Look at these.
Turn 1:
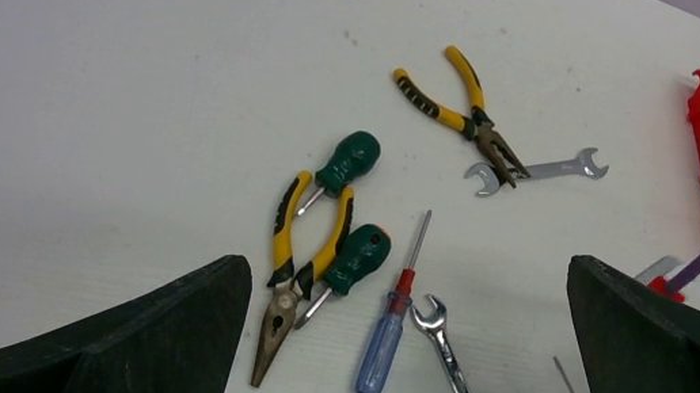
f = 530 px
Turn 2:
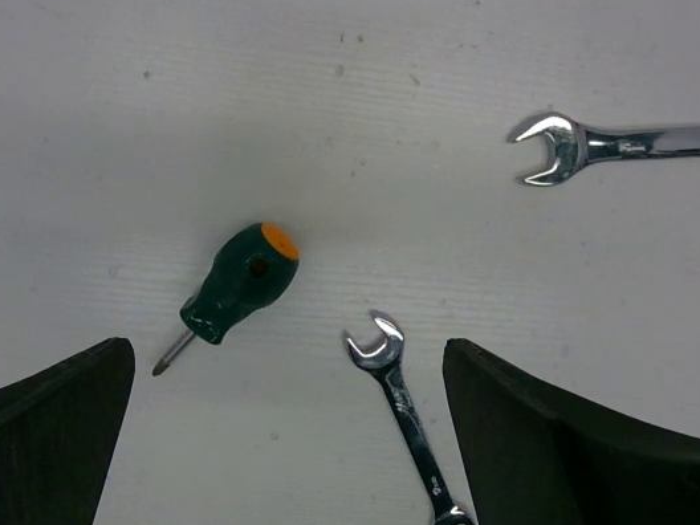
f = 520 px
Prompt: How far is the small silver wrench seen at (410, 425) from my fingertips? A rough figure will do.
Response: The gap from the gripper tips to the small silver wrench seen at (410, 425) is around 15 centimeters.

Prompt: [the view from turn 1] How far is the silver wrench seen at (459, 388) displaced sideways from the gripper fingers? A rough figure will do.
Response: I need to move sideways to line up with the silver wrench seen at (459, 388), and the move is 3 centimeters right.

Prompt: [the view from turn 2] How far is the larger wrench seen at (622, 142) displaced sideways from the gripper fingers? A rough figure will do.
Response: In the left-right direction, the larger wrench seen at (622, 142) is displaced from the claw by 15 centimeters right.

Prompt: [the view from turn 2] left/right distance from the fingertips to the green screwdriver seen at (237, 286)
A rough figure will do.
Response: The lateral offset of the green screwdriver seen at (237, 286) from the gripper fingertips is 2 centimeters left.

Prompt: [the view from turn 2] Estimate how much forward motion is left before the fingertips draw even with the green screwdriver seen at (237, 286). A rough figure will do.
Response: The gripper's remaining advance to be level with the green screwdriver seen at (237, 286) is 6 centimeters.

